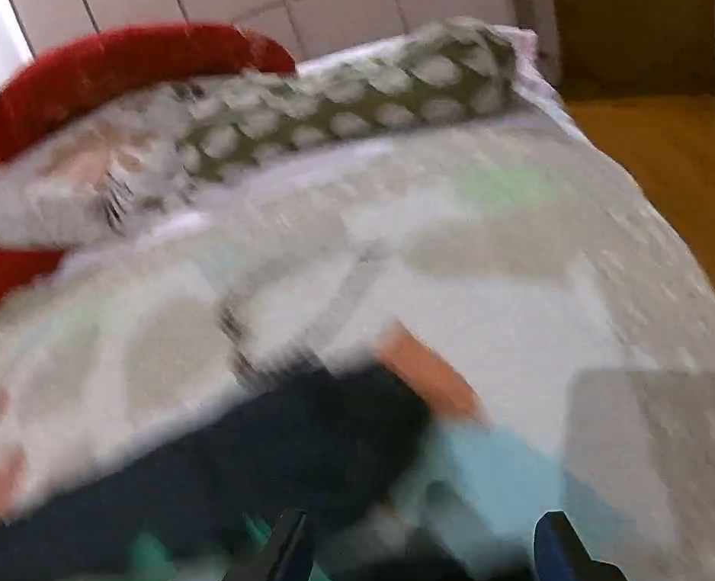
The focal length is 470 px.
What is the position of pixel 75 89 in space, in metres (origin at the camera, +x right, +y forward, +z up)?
(-0.455, 0.607, 0.348)

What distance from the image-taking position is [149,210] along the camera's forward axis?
22.89 inches

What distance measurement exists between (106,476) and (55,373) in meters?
0.182

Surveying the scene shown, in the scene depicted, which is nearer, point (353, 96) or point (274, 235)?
point (274, 235)

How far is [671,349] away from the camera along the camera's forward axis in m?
0.189

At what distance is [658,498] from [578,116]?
79.13 inches

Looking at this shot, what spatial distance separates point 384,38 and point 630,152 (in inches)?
41.20

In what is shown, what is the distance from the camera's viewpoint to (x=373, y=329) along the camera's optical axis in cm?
26.0

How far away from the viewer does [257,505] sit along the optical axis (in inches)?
7.88

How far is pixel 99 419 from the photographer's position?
304 mm

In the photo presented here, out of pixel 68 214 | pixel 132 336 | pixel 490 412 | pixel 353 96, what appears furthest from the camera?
pixel 68 214

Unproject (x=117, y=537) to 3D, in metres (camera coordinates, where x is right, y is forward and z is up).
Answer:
(-0.141, 0.212, -0.127)

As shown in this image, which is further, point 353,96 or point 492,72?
point 353,96

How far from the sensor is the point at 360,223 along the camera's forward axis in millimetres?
364

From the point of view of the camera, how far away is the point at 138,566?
0.192 meters

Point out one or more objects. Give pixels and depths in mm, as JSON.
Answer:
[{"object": "patterned pillow", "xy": [354, 101], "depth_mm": 488}, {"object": "bedspread", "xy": [506, 268], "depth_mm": 261}, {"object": "pants", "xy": [247, 474], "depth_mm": 217}]

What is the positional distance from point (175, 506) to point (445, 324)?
0.174 meters

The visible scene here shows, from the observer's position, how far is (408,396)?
21.5 cm
